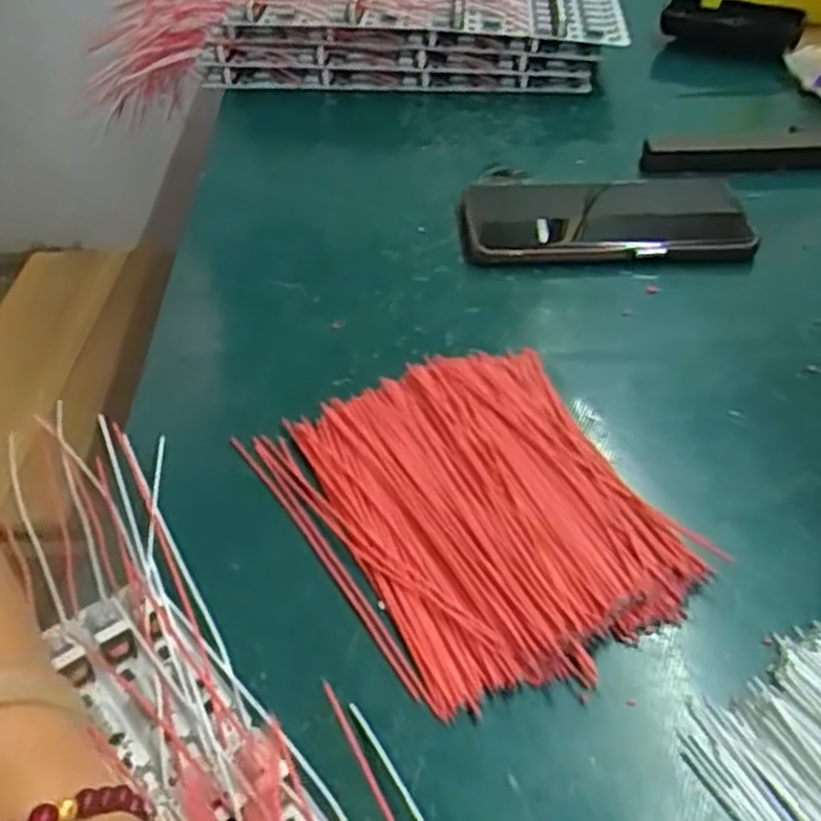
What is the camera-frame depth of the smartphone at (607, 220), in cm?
49.9
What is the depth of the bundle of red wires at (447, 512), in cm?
33.5
